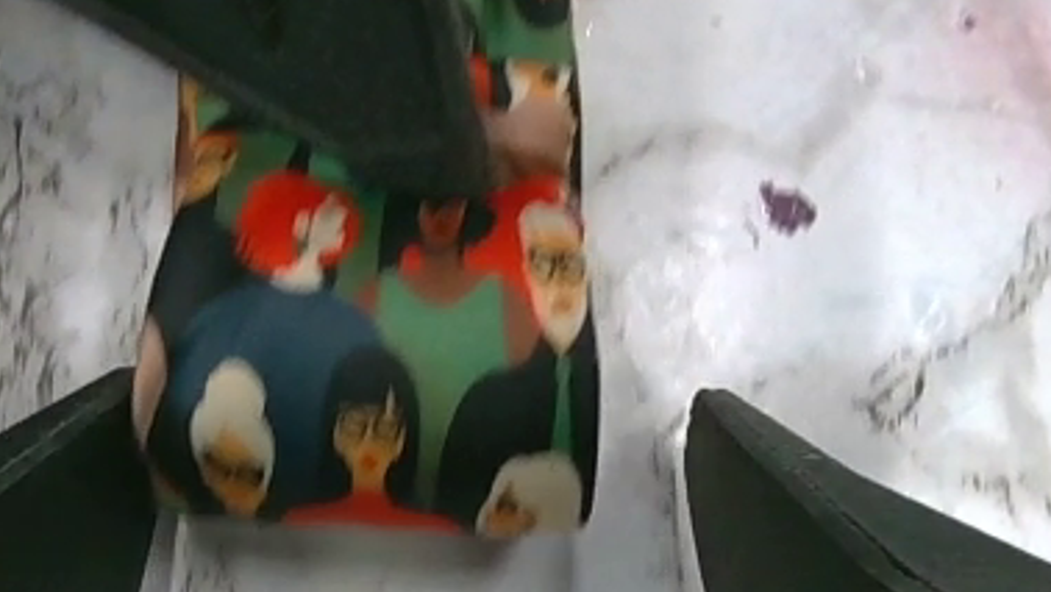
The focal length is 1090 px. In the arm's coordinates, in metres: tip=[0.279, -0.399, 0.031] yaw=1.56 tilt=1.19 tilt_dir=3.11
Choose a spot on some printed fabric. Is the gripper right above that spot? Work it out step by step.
Printed fabric: pixel (382, 354)
Spot straight below the gripper: (403, 419)
Offset right in the image ≈ -0.003 m
Offset up in the image ≈ 0.002 m
Image right, in the arm's axes = (cos(yaw), sin(yaw)) = (cos(1.56), sin(1.56)) = (0.011, 1.000)
Image up, in the arm's axes = (-sin(yaw), cos(yaw)) = (-1.000, 0.011)
Move = offset right · image right + offset up · image up = -0.003 · (0.011, 1.000) + 0.002 · (-1.000, 0.011) = (-0.002, -0.003) m
Target = tip + move = (0.279, -0.399) + (-0.002, -0.003) = (0.277, -0.402) m
Length of the move = √((-0.002)² + (-0.003)²) = 0.004 m
Lined up (within 0.02 m)? 0.004 < 0.02, so yes
